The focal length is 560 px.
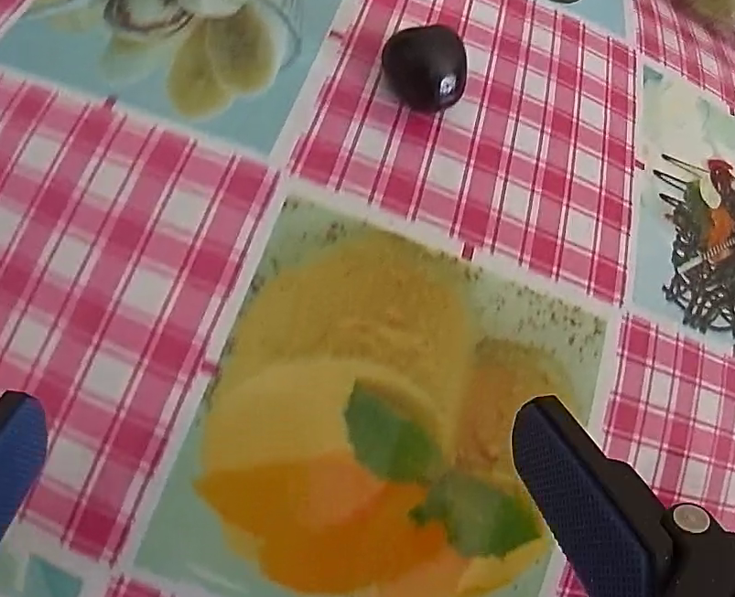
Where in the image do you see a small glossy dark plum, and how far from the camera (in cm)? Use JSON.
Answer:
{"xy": [425, 68], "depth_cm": 16.8}

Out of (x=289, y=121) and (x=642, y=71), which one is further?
(x=642, y=71)

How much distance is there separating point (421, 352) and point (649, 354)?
3.38 inches

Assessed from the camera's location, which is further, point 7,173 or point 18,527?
point 7,173

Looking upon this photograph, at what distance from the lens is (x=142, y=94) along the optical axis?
163 millimetres

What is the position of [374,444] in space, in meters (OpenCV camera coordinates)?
(0.003, 0.040, 0.151)

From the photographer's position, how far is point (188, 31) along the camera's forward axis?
0.17 meters

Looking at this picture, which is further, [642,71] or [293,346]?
[642,71]

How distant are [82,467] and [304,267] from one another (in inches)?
3.30

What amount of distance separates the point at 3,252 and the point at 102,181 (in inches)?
1.48

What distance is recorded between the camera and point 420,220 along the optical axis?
6.79 inches

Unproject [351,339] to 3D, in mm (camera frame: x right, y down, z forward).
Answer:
(-4, 12, 158)

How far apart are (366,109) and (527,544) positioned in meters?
0.15

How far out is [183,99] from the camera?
0.17 m

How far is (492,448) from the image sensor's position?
15.9 centimetres

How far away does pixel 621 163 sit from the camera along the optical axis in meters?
0.20

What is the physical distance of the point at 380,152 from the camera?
0.578ft

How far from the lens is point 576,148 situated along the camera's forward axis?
196 mm
